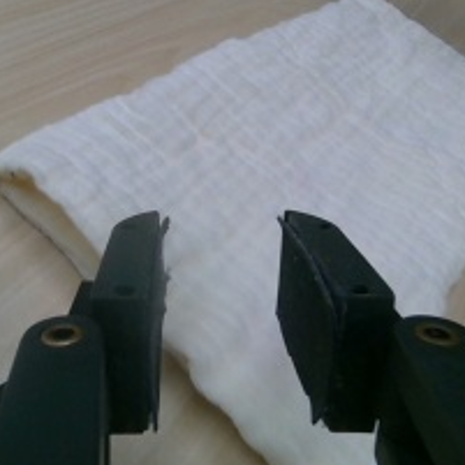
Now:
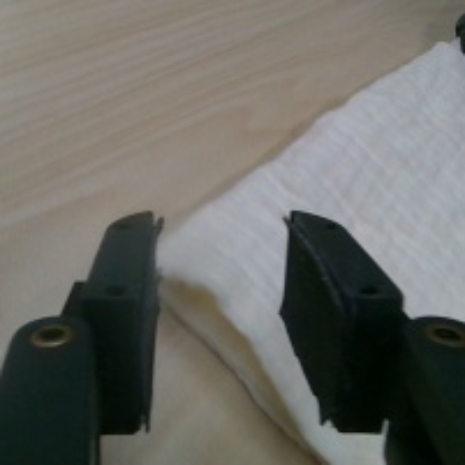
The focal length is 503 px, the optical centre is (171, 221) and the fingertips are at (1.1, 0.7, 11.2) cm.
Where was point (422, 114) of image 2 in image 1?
[283, 56]
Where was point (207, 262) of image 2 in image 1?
[55, 177]
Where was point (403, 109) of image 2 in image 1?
[264, 52]
